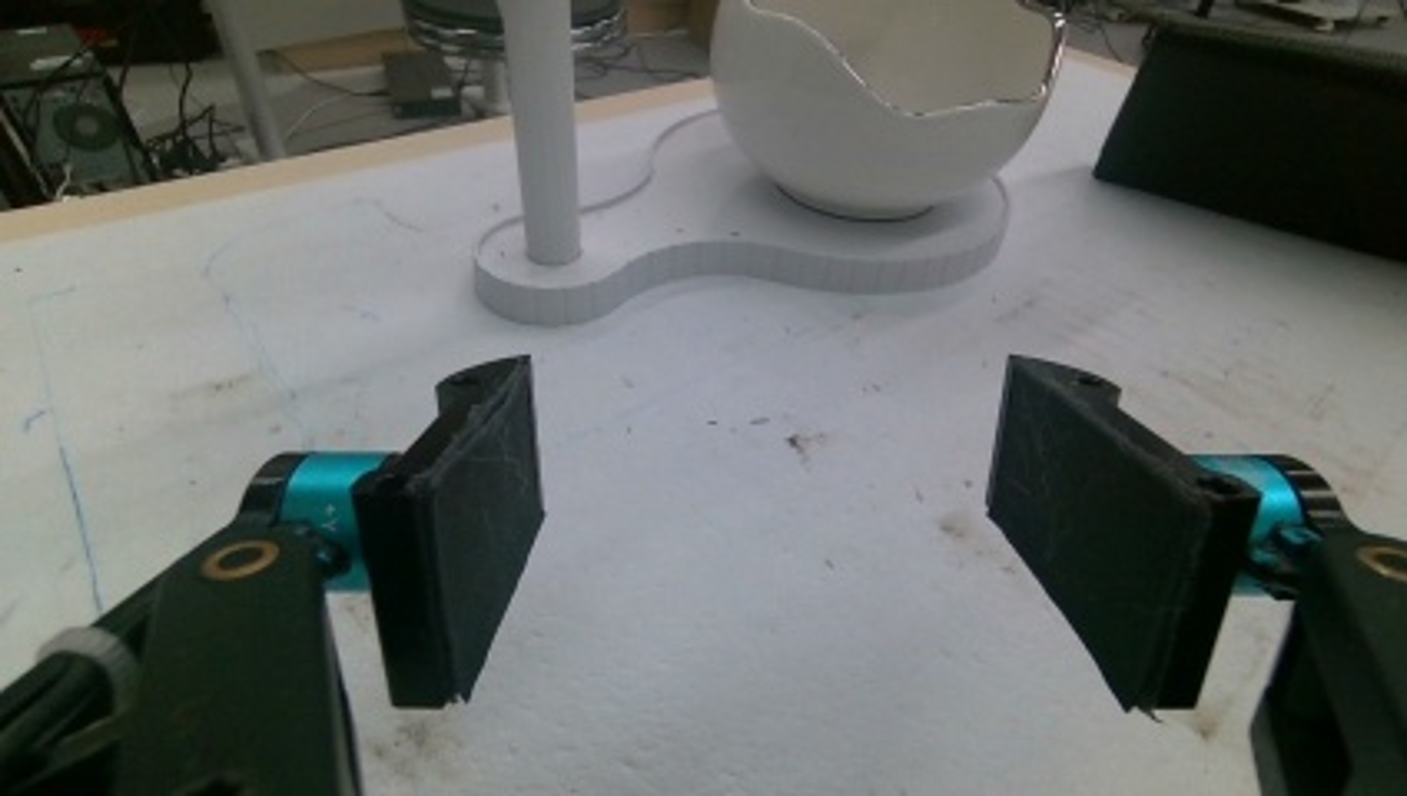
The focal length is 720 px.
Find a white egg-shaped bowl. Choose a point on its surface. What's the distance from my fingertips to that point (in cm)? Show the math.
Where the fingertips would meet: at (765, 445), depth: about 11.4 cm
White egg-shaped bowl: at (877, 134), depth: about 25.3 cm
Forward = object depth - fingertip depth = 25.3 - 11.4 = 13.9 cm
Right of the fingertips: about 5.2 cm
Down from the fingertips: about -10.0 cm
Distance = sqrt(forward^2 + right^2 + down^2) = sqrt(13.9^2 + 5.2^2 + (-10.0)^2) = 17.9 cm
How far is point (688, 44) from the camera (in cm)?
252.7
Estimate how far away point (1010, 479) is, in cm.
11.0
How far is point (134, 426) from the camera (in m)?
0.21
